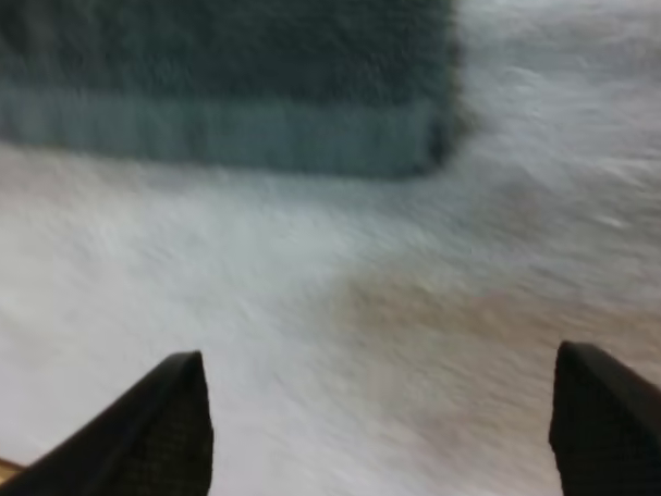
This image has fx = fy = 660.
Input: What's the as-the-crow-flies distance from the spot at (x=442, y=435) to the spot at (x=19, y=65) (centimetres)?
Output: 16.9 centimetres
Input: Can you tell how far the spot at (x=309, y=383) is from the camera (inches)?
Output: 7.3 inches
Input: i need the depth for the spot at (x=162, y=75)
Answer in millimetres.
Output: 189 millimetres
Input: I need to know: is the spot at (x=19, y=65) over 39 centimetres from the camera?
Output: no
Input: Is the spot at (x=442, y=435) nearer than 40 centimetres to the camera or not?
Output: yes
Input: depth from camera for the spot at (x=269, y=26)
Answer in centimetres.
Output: 17.2 centimetres
